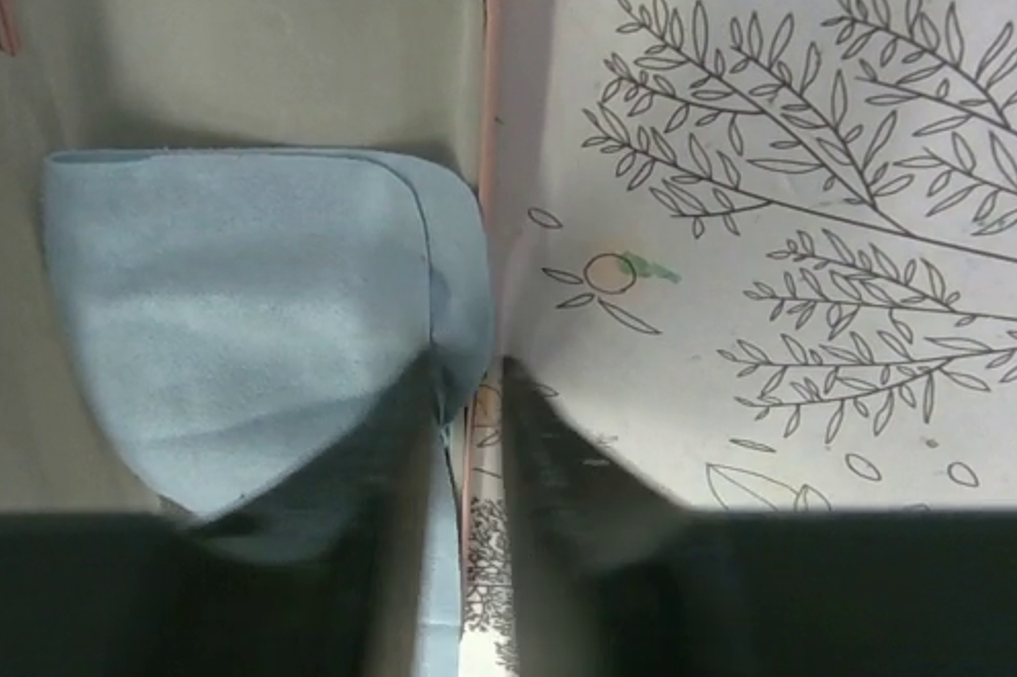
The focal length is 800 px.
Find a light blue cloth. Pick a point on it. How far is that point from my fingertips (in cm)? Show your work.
Where the fingertips would meet: pixel (461, 381), depth ≈ 14.9 cm
Light blue cloth: pixel (246, 293), depth ≈ 13.0 cm
Forward = object depth - fingertip depth = 13.0 - 14.9 = -1.9 cm
Right of the fingertips ≈ -3.5 cm
Down from the fingertips ≈ -1.7 cm
Distance = sqrt(forward^2 + right^2 + down^2) = sqrt((-1.9)^2 + (-3.5)^2 + (-1.7)^2) = 4.3 cm
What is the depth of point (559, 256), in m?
0.137
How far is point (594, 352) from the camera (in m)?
0.145
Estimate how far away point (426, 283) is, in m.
0.131
